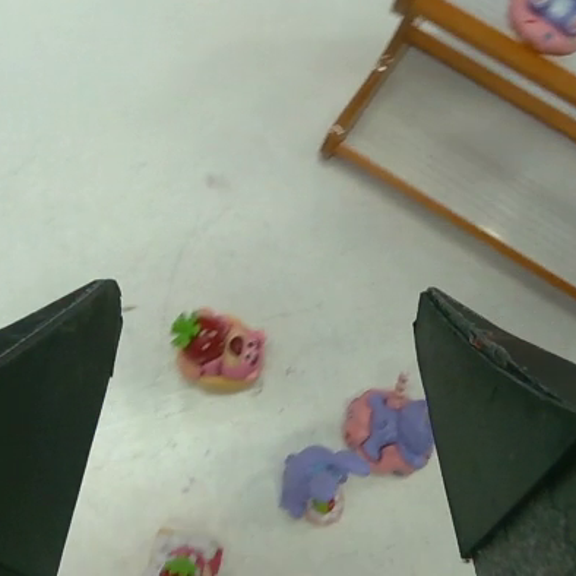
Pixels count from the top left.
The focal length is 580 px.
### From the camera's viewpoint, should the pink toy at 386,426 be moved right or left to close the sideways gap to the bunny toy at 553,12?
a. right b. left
a

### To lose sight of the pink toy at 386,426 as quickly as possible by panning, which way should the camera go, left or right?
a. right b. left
b

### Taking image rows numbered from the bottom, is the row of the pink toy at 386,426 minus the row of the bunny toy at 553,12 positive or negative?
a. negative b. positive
a

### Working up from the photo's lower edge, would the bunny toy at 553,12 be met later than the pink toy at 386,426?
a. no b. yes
b

